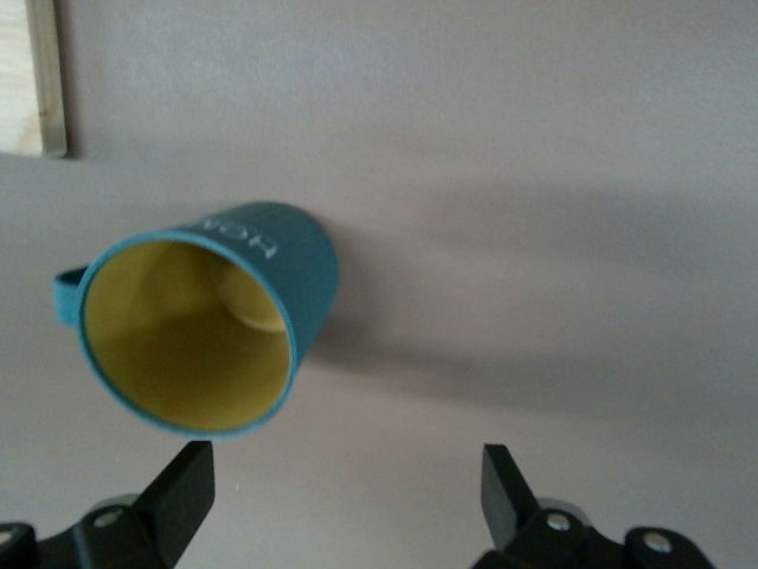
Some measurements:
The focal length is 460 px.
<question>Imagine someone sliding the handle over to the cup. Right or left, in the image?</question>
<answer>right</answer>
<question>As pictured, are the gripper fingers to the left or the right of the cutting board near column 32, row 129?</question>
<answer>right</answer>
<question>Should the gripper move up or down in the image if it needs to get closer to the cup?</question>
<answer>up</answer>
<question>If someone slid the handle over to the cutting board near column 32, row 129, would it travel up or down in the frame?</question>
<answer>up</answer>
